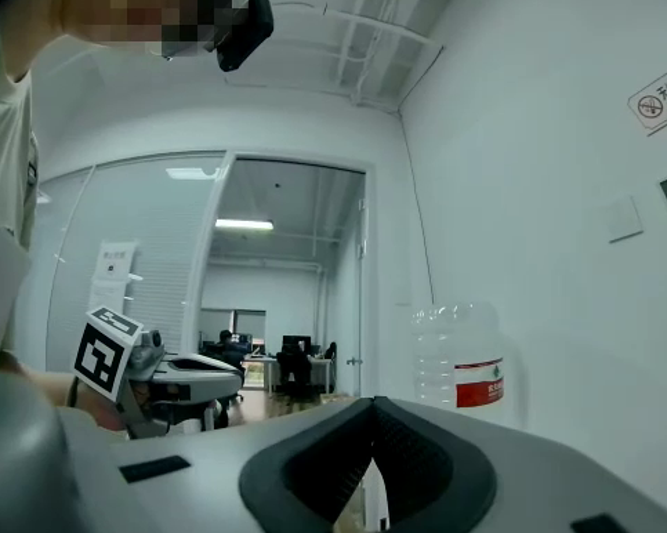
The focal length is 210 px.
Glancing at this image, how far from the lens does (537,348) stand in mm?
367

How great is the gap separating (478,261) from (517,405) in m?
0.503

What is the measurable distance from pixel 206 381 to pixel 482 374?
50.1cm

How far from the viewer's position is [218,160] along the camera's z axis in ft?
4.241

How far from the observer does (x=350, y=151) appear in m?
1.415

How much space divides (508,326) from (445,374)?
307 millimetres

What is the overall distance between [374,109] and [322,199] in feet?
6.524

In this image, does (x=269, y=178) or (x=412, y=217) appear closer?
(x=412, y=217)

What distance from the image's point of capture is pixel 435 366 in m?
0.407

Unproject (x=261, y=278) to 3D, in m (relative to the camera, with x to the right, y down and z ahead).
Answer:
(-1.648, 0.246, 4.799)

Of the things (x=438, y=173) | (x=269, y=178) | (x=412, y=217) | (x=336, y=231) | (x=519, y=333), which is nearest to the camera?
(x=519, y=333)

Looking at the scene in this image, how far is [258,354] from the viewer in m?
4.210

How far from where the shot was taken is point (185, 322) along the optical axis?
3.135 feet

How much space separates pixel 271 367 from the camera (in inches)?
155.11

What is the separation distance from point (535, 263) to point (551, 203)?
0.175 meters

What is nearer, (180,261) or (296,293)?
(180,261)

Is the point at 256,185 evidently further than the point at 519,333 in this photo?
Yes

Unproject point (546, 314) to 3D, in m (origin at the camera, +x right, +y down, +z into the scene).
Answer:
(0.548, 0.107, 0.366)

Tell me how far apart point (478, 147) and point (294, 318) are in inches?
176.67

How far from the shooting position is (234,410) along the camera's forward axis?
2811 millimetres

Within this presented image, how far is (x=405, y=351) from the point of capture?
101.6cm

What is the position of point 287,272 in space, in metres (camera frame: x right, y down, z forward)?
(-1.051, 0.133, 4.869)

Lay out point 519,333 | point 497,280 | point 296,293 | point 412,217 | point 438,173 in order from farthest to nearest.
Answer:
point 296,293, point 412,217, point 438,173, point 497,280, point 519,333
